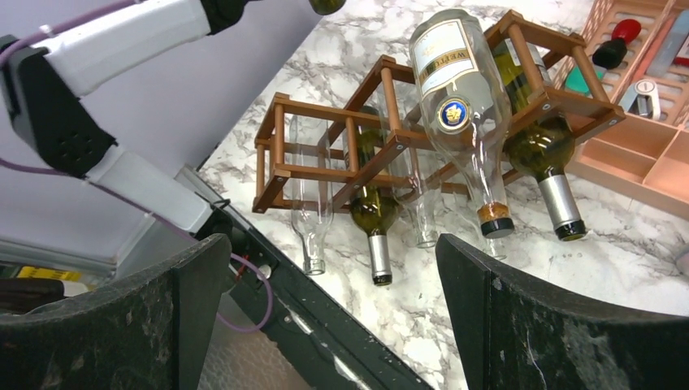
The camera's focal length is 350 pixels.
### Which of the green wine bottle at 374,206 or the blue-and-gold round emblem could the wrist camera touch with a longer straight move?
the green wine bottle

### If the hand sits mid-frame, which side of it, right or left, has more room to spare because of the blue-and-gold round emblem?
left

### With focus locked on the blue-and-gold round emblem, does the green wine bottle at 374,206 sit behind the focus or in front of the focus?
behind the focus

